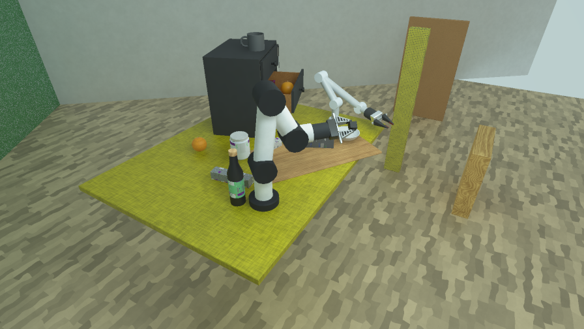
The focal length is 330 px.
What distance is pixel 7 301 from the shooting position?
1884mm

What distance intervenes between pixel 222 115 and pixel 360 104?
763 millimetres

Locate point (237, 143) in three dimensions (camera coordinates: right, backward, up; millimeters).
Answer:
(-246, -1483, 96)

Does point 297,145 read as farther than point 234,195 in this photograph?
No

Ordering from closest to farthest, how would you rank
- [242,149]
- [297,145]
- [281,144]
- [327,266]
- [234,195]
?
1. [297,145]
2. [234,195]
3. [242,149]
4. [281,144]
5. [327,266]

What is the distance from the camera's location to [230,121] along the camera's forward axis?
1.699 m

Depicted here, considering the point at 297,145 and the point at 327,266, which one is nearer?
the point at 297,145

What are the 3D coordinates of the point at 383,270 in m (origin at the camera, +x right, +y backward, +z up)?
(0.579, -2.070, -0.669)

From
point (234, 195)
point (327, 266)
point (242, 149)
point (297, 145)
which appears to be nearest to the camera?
point (297, 145)

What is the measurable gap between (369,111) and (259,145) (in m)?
0.871

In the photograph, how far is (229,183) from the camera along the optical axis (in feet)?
3.968

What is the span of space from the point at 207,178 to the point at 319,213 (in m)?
1.292

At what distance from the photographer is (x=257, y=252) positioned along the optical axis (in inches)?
41.85

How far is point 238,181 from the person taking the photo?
1200 millimetres

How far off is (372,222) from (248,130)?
1.257 metres

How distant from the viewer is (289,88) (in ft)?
5.925

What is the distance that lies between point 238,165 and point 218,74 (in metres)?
0.605

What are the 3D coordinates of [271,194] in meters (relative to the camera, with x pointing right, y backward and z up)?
(-0.078, -1.239, -0.112)

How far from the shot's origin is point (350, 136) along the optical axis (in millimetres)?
1727

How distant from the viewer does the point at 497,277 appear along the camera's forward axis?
79.87 inches

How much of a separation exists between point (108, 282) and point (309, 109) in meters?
1.618

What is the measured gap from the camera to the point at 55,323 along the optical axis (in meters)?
1.771

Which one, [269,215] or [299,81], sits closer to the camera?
[269,215]
